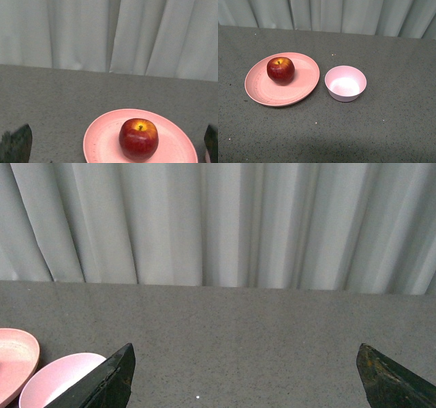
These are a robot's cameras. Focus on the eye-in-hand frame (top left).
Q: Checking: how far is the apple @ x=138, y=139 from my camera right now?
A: Its depth is about 0.380 m.
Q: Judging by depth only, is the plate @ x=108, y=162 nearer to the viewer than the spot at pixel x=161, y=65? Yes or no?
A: Yes
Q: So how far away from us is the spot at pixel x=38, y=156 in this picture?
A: Estimated at 0.407 m.
